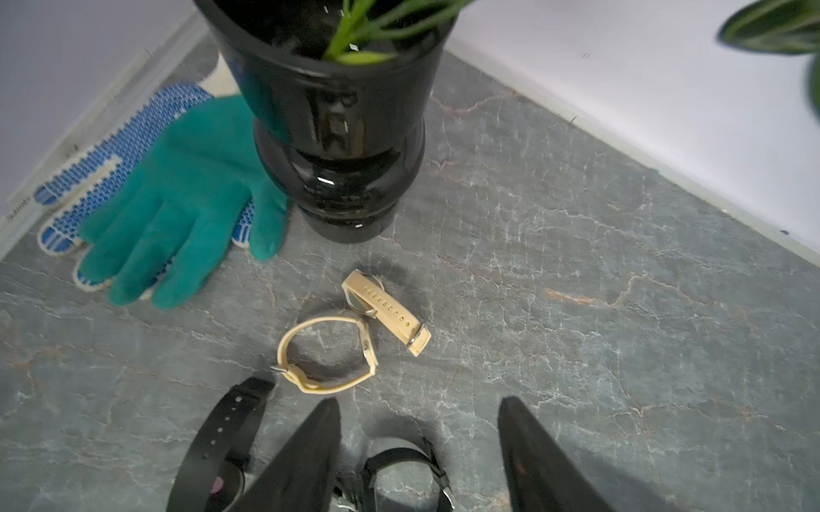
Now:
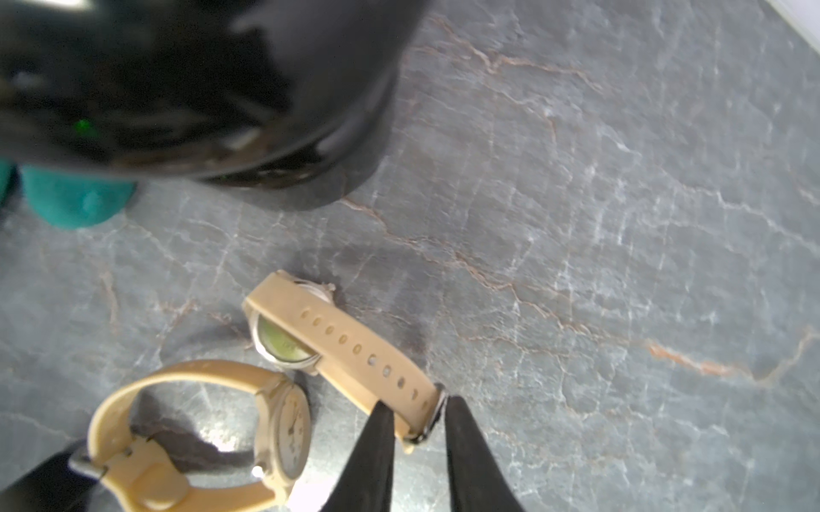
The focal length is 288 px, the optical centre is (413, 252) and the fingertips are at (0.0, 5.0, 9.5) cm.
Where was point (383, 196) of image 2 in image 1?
[398, 232]
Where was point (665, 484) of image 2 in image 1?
[572, 367]
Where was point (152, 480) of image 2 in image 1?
[304, 378]
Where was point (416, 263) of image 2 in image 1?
[418, 262]
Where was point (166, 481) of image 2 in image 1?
[309, 380]
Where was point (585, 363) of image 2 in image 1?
[514, 304]
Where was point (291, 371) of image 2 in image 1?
[365, 317]
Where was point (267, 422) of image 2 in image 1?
[364, 330]
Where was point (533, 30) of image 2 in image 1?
[458, 148]
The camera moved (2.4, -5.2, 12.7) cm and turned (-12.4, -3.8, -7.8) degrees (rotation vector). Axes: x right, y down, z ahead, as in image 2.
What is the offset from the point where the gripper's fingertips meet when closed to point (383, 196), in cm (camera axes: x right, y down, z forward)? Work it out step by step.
In image 1: (398, 232)
Lens distortion: small
Corrected for the turn = (398, 232) rotated by (12.4, 3.8, 7.8) degrees = (424, 167)
Shift in x = 424 - 383 = 41 px
Pixels from centre = 424 - 413 = 11 px
Depth = (focal length × move right - pixels from centre × move ahead) / shift = (288 × 2.4 - 11 × 12.7) / 41 = (691.2 - 139.7) / 41 = 551.5 / 41 = 13.5 cm
Right of the camera ≈ -1.4 cm
Down from the camera ≈ -2.4 cm
Offset = (right, down, depth) - fingertips = (-1.4, -2.4, 13.5) - (0.0, 5.0, 9.5) = (-1.4, -7.4, 4.0) cm
Would the fingertips close on that exact spot? no
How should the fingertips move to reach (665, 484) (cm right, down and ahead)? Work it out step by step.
In image 1: (572, 367)
Lens distortion: small
Corrected for the turn = (572, 367) rotated by (12.4, 3.8, 7.8) degrees = (573, 323)
Shift in y = 323 - 484 = -161 px
Pixels from centre = 323 - 252 = 71 px
Depth = (focal length × move down - pixels from centre × move ahead) / shift = (288 × (-5.2) - 71 × 12.7) / (-161) = (-1497.6 - 901.7) / (-161) = -2399.3 / (-161) = 14.9 cm
Right of the camera ≈ 13.1 cm
Down from the camera ≈ 11.3 cm
Offset = (right, down, depth) - fingertips = (13.1, 11.3, 14.9) - (0.0, 5.0, 9.5) = (13.1, 6.3, 5.4) cm
Would the fingertips close on that exact spot? no
